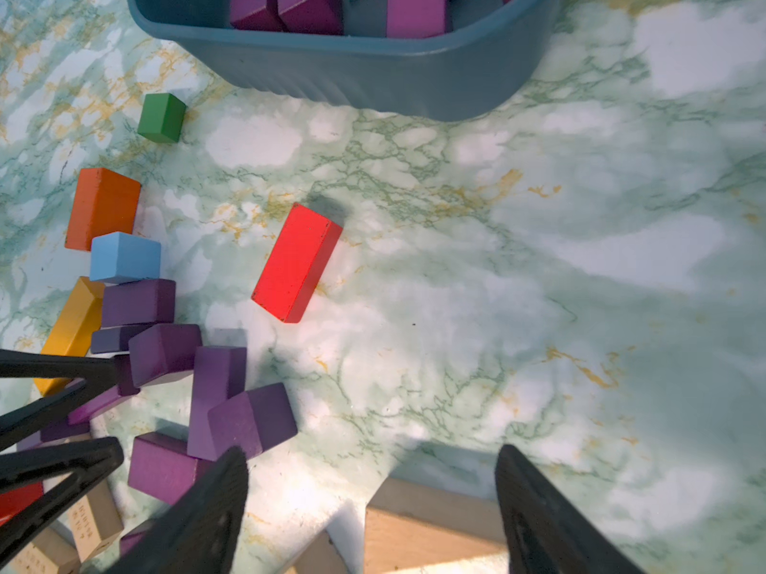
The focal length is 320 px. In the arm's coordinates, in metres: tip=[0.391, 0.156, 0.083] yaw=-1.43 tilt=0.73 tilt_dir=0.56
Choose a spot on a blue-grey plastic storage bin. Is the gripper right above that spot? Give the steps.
Blue-grey plastic storage bin: at (445, 78)
Where the gripper would land: (412, 415)
Error right in the image ~ 0.027 m
Error up in the image ~ 0.131 m
Image right, in the arm's axes = (cos(yaw), sin(yaw)) = (cos(-1.43), sin(-1.43)) = (0.140, -0.990)
Image up, in the arm's axes = (-sin(yaw), cos(yaw)) = (0.990, 0.140)
Move = error right * image right + error up * image up = 0.027 * (0.140, -0.990) + 0.131 * (0.990, 0.140) = (0.133, -0.008) m
Target = tip + move = (0.391, 0.156) + (0.133, -0.008) = (0.524, 0.148) m
Length of the move = sqrt(0.133**2 + (-0.008)**2) = 0.133 m
Lined up (within 0.02 m)? 0.133 >= 0.02, so no
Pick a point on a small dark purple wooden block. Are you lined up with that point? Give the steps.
Small dark purple wooden block: at (164, 347)
Where the gripper would land: (412, 415)
Error right in the image ~ -0.143 m
Error up in the image ~ 0.029 m
Image right, in the arm's axes = (cos(yaw), sin(yaw)) = (cos(-1.43), sin(-1.43)) = (0.140, -0.990)
Image up, in the arm's axes = (-sin(yaw), cos(yaw)) = (0.990, 0.140)
Move = error right * image right + error up * image up = -0.143 * (0.140, -0.990) + 0.029 * (0.990, 0.140) = (0.009, 0.146) m
Target = tip + move = (0.391, 0.156) + (0.009, 0.146) = (0.400, 0.302) m
Length of the move = sqrt(0.009**2 + 0.146**2) = 0.146 m
Lined up (within 0.02 m)? 0.146 >= 0.02, so no
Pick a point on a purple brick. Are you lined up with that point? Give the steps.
Purple brick: at (253, 423)
Where the gripper would land: (412, 415)
Error right in the image ~ -0.074 m
Error up in the image ~ -0.005 m
Image right, in the arm's axes = (cos(yaw), sin(yaw)) = (cos(-1.43), sin(-1.43)) = (0.140, -0.990)
Image up, in the arm's axes = (-sin(yaw), cos(yaw)) = (0.990, 0.140)
Move = error right * image right + error up * image up = -0.074 * (0.140, -0.990) + (-0.005) * (0.990, 0.140) = (-0.015, 0.073) m
Target = tip + move = (0.391, 0.156) + (-0.015, 0.073) = (0.376, 0.229) m
Length of the move = sqrt((-0.015)**2 + 0.073**2) = 0.075 m
Lined up (within 0.02 m)? 0.075 >= 0.02, so no
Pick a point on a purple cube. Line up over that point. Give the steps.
Purple cube: at (164, 471)
Where the gripper would land: (412, 415)
Error right in the image ~ -0.152 m
Error up in the image ~ -0.040 m
Image right, in the arm's axes = (cos(yaw), sin(yaw)) = (cos(-1.43), sin(-1.43)) = (0.140, -0.990)
Image up, in the arm's axes = (-sin(yaw), cos(yaw)) = (0.990, 0.140)
Move = error right * image right + error up * image up = -0.152 * (0.140, -0.990) + (-0.040) * (0.990, 0.140) = (-0.061, 0.145) m
Target = tip + move = (0.391, 0.156) + (-0.061, 0.145) = (0.330, 0.301) m
Length of the move = sqrt((-0.061)**2 + 0.145**2) = 0.157 m
Already lined up (within 0.02 m)? 0.157 >= 0.02, so no
